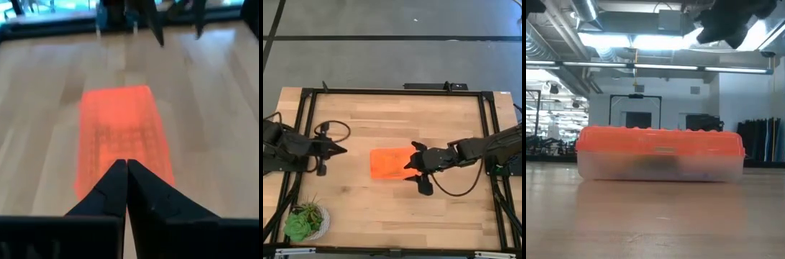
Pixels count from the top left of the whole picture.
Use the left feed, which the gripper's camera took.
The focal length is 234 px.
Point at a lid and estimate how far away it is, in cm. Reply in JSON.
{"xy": [121, 137], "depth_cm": 41.5}
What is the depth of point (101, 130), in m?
0.427
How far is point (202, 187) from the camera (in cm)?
34.5
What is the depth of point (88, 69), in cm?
57.5
